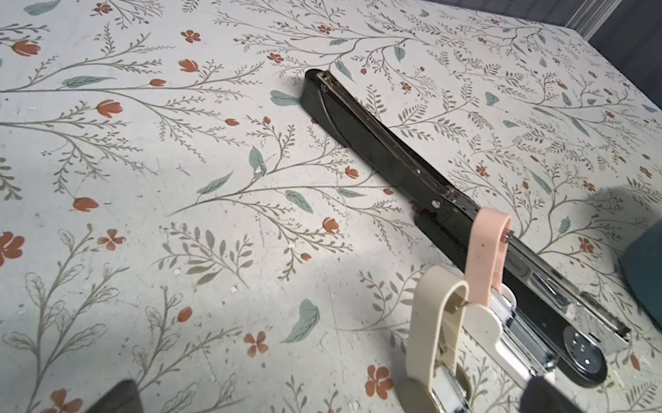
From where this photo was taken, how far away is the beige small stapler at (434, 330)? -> 6.9 inches.
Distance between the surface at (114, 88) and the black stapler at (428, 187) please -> 9.2 inches.
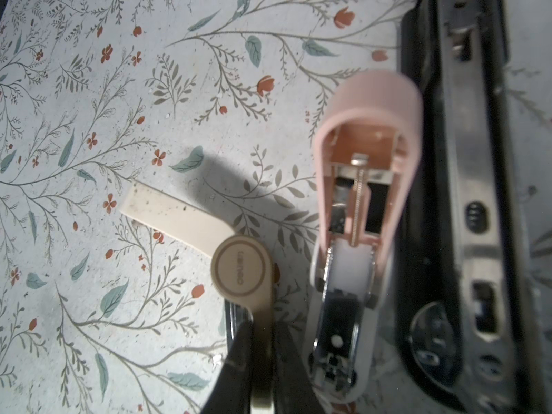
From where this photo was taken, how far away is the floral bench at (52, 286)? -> 7.2 inches.
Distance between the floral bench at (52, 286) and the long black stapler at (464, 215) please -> 10.7 inches.
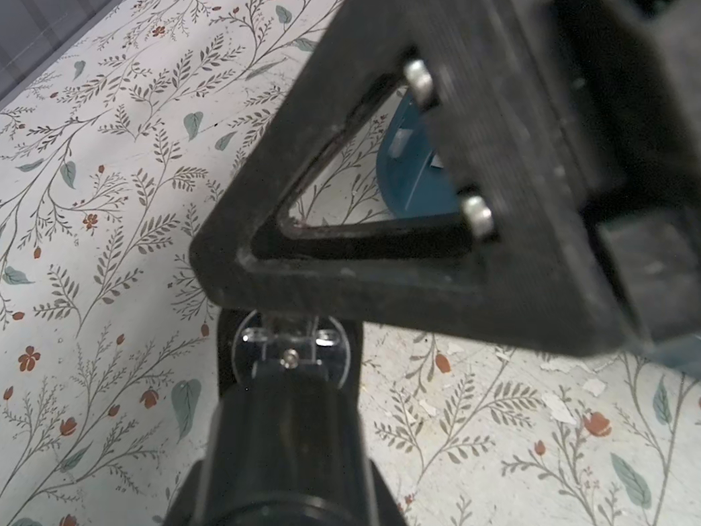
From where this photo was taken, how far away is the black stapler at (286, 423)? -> 2.8 inches.
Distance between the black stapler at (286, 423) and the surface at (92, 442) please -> 10.5 inches.
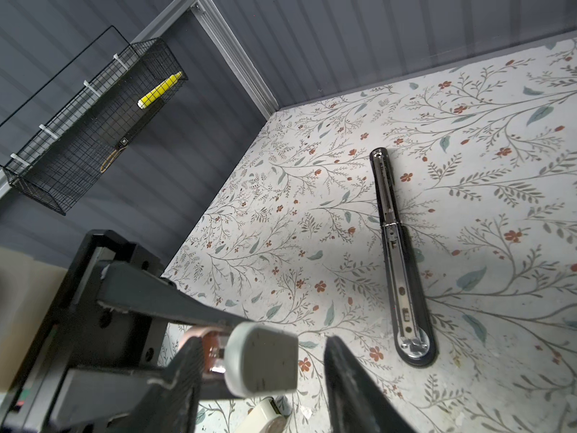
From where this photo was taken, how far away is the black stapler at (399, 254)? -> 11.8 inches.
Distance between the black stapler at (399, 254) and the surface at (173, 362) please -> 10.9 inches.
